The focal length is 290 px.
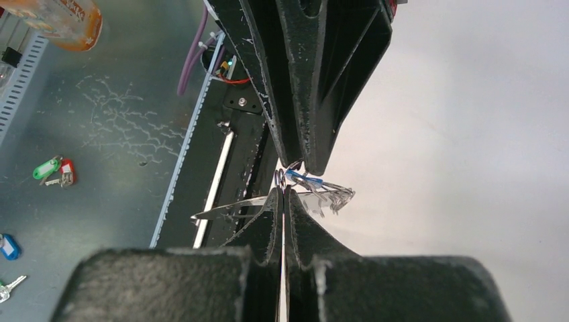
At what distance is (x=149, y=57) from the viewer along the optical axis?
53.1cm

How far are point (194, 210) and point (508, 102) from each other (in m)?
0.54

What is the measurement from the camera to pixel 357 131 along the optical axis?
47.8 centimetres

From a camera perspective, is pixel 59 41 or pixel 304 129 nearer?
pixel 304 129

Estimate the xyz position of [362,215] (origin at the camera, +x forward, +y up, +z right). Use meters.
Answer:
(0.449, -0.085, 0.117)

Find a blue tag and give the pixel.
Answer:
(7, 245)

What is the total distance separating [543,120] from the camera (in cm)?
45.8

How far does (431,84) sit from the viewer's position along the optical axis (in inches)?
19.08

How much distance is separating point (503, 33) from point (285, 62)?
0.56 m

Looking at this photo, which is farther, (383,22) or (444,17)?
(444,17)

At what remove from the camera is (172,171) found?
481mm

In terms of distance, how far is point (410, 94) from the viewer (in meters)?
0.48

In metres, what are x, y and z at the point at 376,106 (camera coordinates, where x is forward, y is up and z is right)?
(0.484, 0.092, 0.150)

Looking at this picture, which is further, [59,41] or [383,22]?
[59,41]

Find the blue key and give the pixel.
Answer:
(303,178)

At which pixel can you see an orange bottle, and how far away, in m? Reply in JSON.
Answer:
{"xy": [62, 17], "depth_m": 0.466}

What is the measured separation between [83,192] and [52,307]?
0.598 feet

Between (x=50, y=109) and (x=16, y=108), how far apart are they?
2.72 inches

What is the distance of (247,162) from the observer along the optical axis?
0.48 meters

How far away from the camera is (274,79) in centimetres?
12.1
